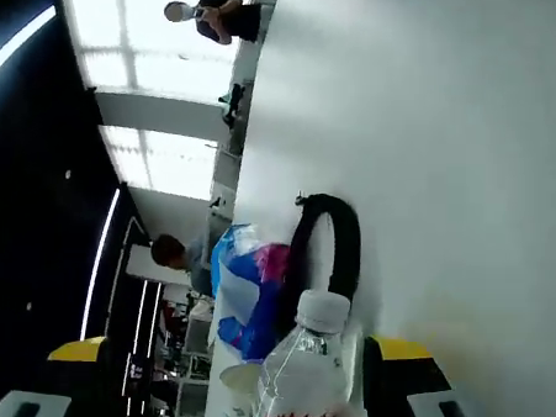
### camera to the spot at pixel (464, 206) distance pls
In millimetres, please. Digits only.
103

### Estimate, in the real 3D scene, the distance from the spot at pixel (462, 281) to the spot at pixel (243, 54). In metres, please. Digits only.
2.400

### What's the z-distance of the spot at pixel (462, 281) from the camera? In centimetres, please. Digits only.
9.4

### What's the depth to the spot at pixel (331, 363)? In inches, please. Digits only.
5.6

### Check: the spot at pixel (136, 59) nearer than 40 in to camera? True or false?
false

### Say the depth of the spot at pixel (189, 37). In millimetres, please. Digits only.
1850

